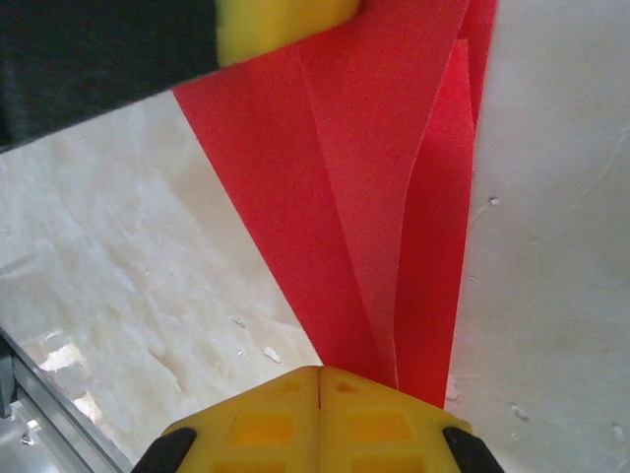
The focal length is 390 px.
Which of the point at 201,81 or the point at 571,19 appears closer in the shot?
the point at 571,19

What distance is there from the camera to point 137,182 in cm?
14.7

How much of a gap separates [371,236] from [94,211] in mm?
138

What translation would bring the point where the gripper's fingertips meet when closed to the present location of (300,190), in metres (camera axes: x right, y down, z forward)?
(-0.004, -0.047, 0.000)

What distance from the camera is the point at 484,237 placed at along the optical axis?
8.0 centimetres

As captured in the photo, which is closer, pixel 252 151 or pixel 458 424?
pixel 458 424

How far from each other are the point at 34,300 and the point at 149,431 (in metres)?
0.12

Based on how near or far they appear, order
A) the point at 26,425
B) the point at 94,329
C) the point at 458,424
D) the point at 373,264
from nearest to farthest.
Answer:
the point at 458,424, the point at 373,264, the point at 94,329, the point at 26,425

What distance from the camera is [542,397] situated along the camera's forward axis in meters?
0.08

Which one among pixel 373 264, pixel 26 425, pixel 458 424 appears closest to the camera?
pixel 458 424

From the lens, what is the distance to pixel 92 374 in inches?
8.27

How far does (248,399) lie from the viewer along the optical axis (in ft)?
0.24

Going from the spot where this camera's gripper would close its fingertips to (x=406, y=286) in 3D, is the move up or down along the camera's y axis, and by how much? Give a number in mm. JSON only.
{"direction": "up", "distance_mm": 25}

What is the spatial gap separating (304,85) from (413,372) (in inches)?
2.76

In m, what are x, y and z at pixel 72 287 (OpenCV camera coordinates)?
(-0.127, 0.024, 0.200)

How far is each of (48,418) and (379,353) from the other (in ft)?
0.95

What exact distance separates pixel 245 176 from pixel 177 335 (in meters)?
0.08

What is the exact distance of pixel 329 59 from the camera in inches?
3.16

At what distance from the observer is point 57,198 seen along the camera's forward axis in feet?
0.61

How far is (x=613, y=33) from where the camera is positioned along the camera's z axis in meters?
0.06

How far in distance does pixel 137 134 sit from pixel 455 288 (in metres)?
0.12

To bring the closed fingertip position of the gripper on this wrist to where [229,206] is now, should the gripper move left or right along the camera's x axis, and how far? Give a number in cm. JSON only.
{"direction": "left", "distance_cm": 2.7}

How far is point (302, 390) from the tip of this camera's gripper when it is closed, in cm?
1.8

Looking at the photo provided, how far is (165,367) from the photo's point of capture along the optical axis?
0.538ft

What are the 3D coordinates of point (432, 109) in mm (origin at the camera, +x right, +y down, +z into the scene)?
(22, -25, 73)

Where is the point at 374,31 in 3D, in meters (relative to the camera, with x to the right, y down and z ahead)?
(0.011, -0.040, 0.074)

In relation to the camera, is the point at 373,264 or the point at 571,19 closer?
the point at 571,19
